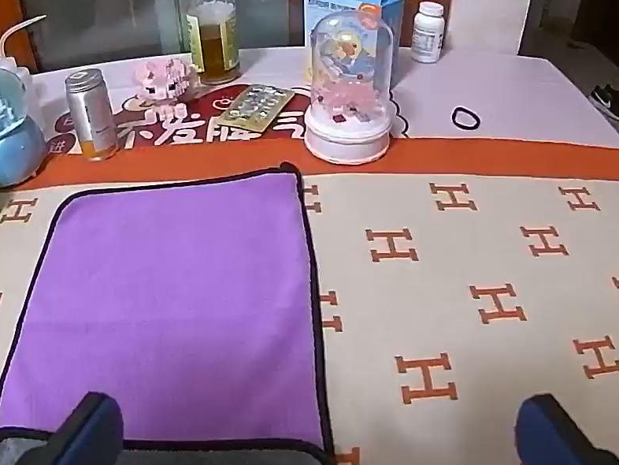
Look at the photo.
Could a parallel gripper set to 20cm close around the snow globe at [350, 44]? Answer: yes
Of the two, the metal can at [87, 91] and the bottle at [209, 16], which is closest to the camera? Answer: the metal can
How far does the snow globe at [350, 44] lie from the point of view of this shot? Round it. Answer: 19in
